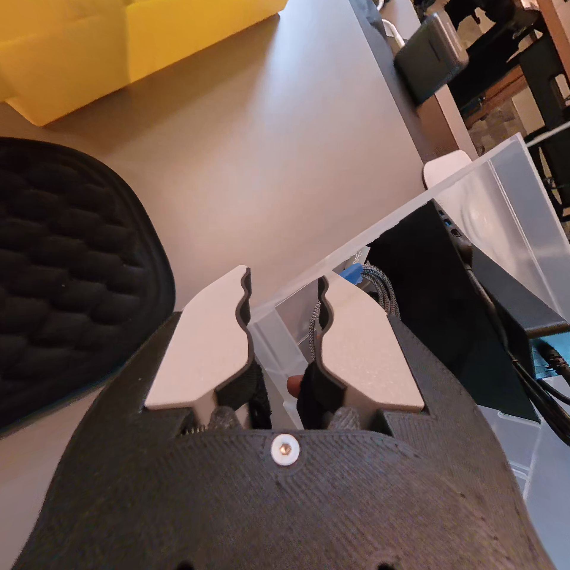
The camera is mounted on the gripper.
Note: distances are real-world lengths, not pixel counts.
Prompt: How much is the distance from pixel <25, 514> to pixel <527, 305>?
Response: 11.3 inches

Prompt: Straight-line distance, pixel <545, 167> to pixel <13, 70>?
Response: 84.5 inches

Prompt: Estimate the distance between the camera and pixel <527, 305>.
Response: 5.9 inches

Prompt: How far back from the lens is pixel <545, 167>?
Response: 54.4 inches

Prompt: Checking: how far is pixel <25, 514> from my camera right now?
Response: 4.2 inches

Prompt: Has pixel <29, 217> got more than 9 inches of space between it and the camera?
Response: No

